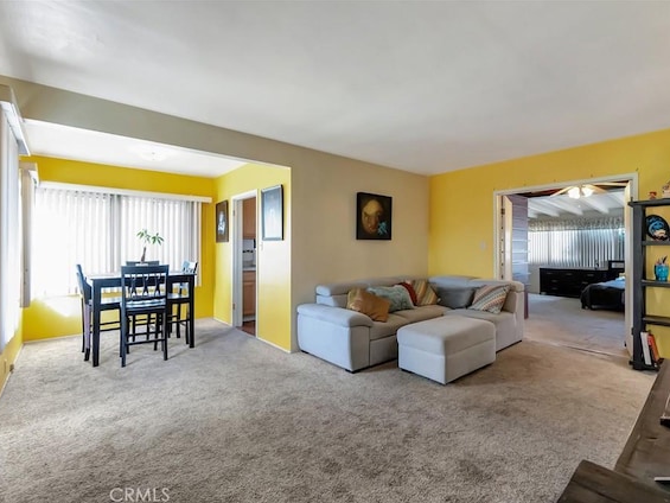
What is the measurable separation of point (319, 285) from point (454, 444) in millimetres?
2471

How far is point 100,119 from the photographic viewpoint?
2.86 metres

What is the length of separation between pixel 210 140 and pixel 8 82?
4.64ft

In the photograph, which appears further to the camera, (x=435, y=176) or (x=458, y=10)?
(x=435, y=176)

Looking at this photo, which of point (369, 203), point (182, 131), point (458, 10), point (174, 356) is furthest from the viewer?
point (369, 203)

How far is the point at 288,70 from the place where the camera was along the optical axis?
2.35 metres

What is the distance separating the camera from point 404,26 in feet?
6.14

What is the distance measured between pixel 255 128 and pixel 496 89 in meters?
2.26

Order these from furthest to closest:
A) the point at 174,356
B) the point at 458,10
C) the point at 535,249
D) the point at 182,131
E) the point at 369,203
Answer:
the point at 535,249, the point at 369,203, the point at 174,356, the point at 182,131, the point at 458,10

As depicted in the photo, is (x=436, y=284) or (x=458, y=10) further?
(x=436, y=284)

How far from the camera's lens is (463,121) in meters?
3.21

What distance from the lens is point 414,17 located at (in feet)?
5.88

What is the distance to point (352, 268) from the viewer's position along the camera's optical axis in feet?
15.2

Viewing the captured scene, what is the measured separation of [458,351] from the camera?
10.00ft

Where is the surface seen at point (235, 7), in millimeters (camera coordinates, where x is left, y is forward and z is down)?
(501, 1759, -1233)

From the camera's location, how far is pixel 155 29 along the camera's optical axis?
1.95 m

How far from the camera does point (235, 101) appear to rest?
113 inches

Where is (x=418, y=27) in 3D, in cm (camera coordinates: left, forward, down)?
(-46, 188, -124)

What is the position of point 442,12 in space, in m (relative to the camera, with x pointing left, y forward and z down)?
(-0.56, 1.75, -1.24)

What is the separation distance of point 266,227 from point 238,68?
7.62 ft

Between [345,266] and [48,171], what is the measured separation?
4.18 meters

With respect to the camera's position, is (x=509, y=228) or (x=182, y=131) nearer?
(x=182, y=131)

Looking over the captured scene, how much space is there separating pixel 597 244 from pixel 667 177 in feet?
21.1
